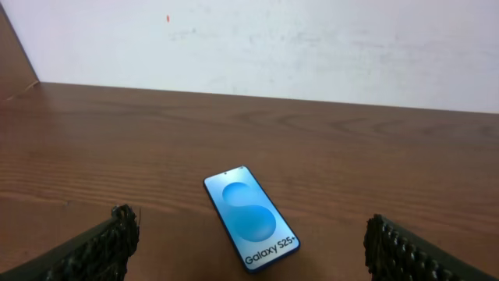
How far in the gripper's pointing direction does the phone at pixel x=263, y=238 lie beyond the fingertips?
=> Close to 15.7 centimetres.
With depth held fixed, what translation aligns the gripper with the phone at pixel x=263, y=238?
=> 1.6 centimetres right and 17.4 centimetres down, roughly.
